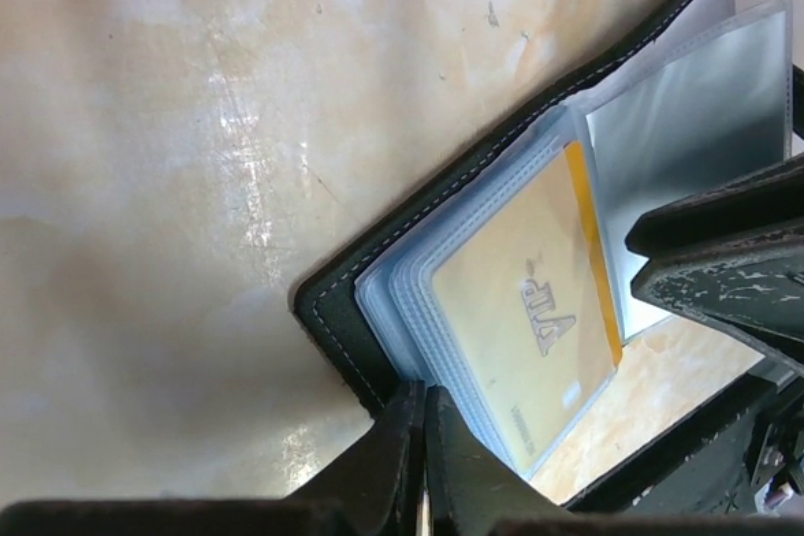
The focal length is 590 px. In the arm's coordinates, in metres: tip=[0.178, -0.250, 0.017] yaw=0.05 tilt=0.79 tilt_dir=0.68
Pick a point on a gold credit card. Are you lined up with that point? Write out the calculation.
Gold credit card: at (521, 282)
Going straight down, the gripper lands at: (404, 389)
Offset right in the image ≈ 0.025 m
Offset up in the image ≈ 0.028 m
Image right, in the arm's axes = (cos(yaw), sin(yaw)) = (cos(0.05), sin(0.05)) = (0.999, 0.050)
Image up, in the arm's axes = (-sin(yaw), cos(yaw)) = (-0.050, 0.999)
Move = offset right · image right + offset up · image up = 0.025 · (0.999, 0.050) + 0.028 · (-0.050, 0.999) = (0.024, 0.029) m
Target = tip + move = (0.178, -0.250) + (0.024, 0.029) = (0.202, -0.221) m
Distance to move = √(0.024² + 0.029²) = 0.038 m
Lined up (within 0.02 m)? 0.038 ≥ 0.02, so no
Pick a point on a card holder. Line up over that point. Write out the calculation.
Card holder: at (328, 313)
Going straight down, the gripper lands at: (404, 389)
Offset right in the image ≈ -0.024 m
Offset up in the image ≈ 0.029 m
Image right, in the arm's axes = (cos(yaw), sin(yaw)) = (cos(0.05), sin(0.05)) = (0.999, 0.050)
Image up, in the arm's axes = (-sin(yaw), cos(yaw)) = (-0.050, 0.999)
Move = offset right · image right + offset up · image up = -0.024 · (0.999, 0.050) + 0.029 · (-0.050, 0.999) = (-0.025, 0.028) m
Target = tip + move = (0.178, -0.250) + (-0.025, 0.028) = (0.153, -0.222) m
Distance to move = √((-0.025)² + 0.028²) = 0.038 m
Lined up before the move (within 0.02 m)? 0.038 ≥ 0.02, so no
